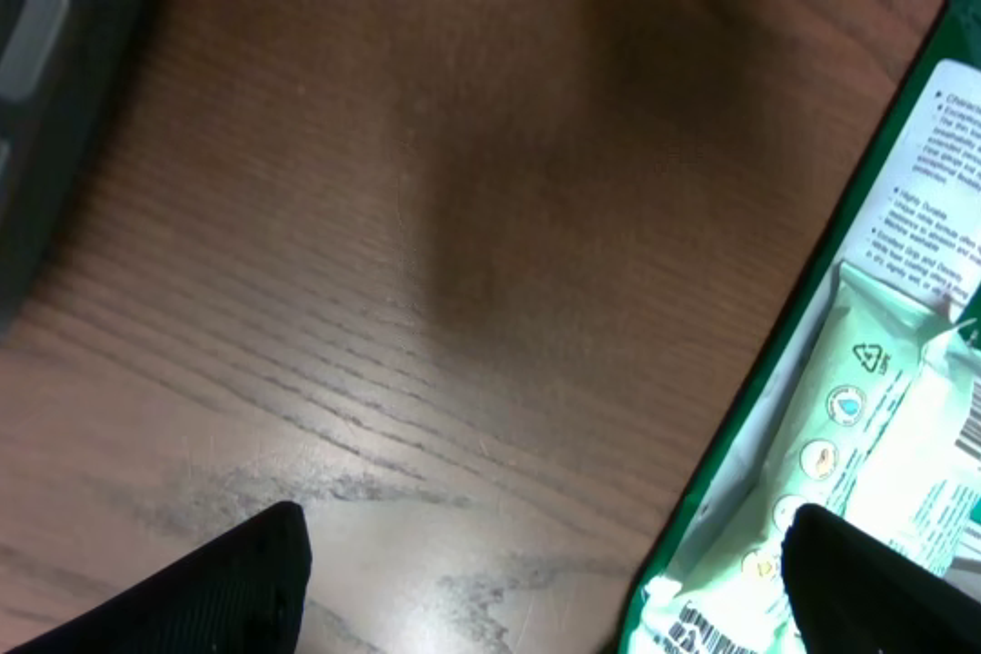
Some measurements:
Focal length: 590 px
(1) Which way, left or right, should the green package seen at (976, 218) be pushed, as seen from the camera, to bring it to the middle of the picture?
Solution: left
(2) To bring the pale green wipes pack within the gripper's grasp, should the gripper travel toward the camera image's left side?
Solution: no
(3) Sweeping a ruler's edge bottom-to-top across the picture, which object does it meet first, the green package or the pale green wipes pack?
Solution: the pale green wipes pack
